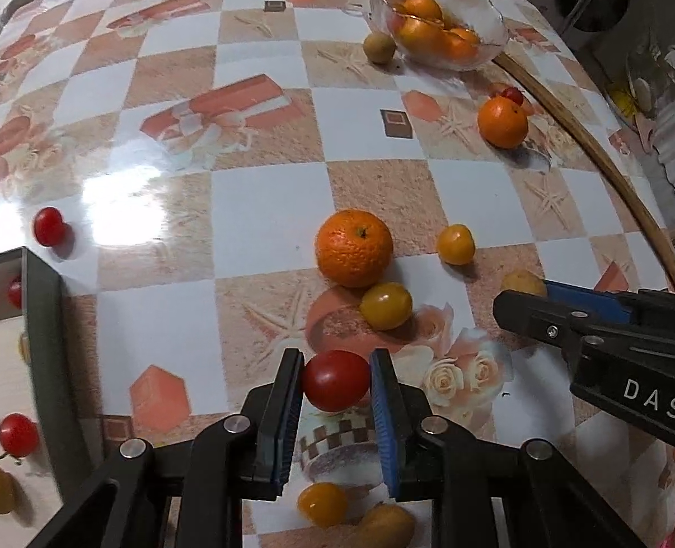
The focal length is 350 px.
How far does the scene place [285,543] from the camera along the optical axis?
12.6cm

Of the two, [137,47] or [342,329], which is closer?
[342,329]

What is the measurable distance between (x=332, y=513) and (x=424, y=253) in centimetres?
13.9

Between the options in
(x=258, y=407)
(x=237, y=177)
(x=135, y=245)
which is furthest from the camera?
(x=237, y=177)

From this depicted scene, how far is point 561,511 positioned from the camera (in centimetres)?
4.5

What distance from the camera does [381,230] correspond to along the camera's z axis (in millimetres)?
153

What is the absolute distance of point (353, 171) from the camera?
0.634 ft

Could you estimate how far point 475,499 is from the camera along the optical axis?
5.3cm

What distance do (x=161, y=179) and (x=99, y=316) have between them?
0.083m

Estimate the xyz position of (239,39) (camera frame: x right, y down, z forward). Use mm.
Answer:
(-77, -183, 218)

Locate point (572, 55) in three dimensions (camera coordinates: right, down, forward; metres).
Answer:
(0.329, -0.306, 0.326)

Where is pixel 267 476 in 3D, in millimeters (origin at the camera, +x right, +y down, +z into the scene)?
(-15, 45, 66)

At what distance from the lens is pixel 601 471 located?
159 mm

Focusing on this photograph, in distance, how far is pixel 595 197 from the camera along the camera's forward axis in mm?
235

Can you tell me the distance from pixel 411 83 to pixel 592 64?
2.280 m

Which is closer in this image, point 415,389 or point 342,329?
point 415,389

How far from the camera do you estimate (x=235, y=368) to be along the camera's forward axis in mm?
149

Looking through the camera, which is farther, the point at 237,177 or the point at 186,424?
the point at 237,177

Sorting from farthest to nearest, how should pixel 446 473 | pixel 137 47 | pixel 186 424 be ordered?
pixel 137 47
pixel 186 424
pixel 446 473

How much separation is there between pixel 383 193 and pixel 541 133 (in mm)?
178

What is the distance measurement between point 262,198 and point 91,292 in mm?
106

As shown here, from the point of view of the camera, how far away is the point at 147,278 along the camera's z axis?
0.154 m

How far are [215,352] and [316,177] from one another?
0.108 meters
